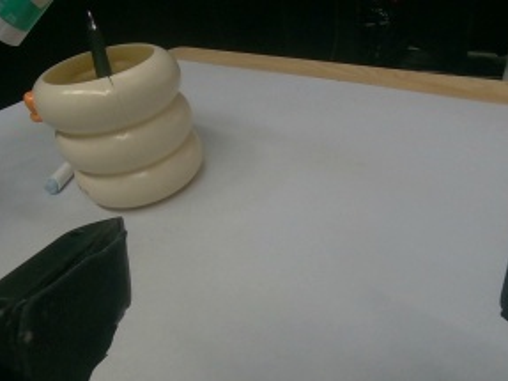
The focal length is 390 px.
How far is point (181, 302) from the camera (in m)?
0.22
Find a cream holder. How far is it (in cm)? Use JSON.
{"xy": [117, 117], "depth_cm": 24.8}
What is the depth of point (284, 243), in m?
0.25
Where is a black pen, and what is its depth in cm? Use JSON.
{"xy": [103, 59], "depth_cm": 28.6}
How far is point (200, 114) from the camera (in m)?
0.41
